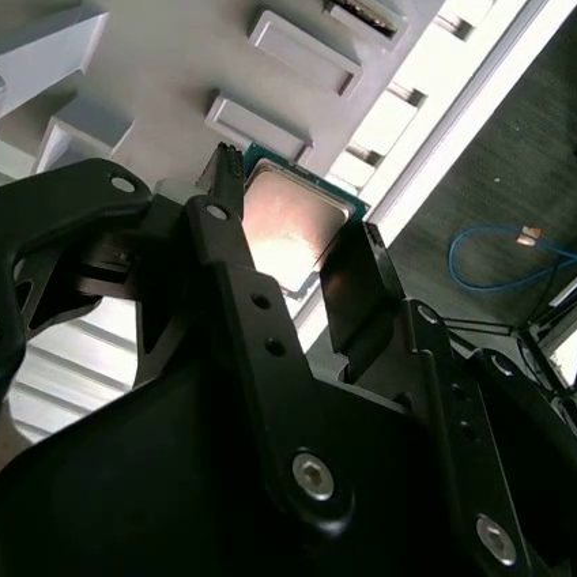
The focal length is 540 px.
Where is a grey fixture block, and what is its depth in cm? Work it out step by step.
Location: (274, 36)
Edge pixels: (256, 24), (355, 85)
Size in pixels = √((355 − 256)² + (85 − 24)²) = 116 px
True size ≈ 5.7 cm
Distance from the camera = focal length × true size ÷ size in pixels = 540 × 5.7 ÷ 116 = 26.5 cm
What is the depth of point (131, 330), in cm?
37.8
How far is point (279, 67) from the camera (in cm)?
27.8
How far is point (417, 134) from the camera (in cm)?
30.1
